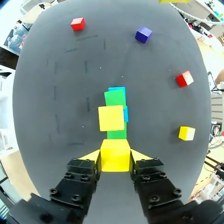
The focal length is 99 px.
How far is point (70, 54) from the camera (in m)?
0.20
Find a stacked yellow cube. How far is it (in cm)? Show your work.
Pixel: (111, 117)
Edges: (110, 106), (112, 131)
Size in the image = √((112 - 110)² + (131 - 106)²) = 25 px
Physical size ≈ 3.0 cm
Depth = focal length · physical size / size in the image = 99 · 3.0 / 25 = 11.9 cm
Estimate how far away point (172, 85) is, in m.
0.21
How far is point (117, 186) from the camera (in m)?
0.22
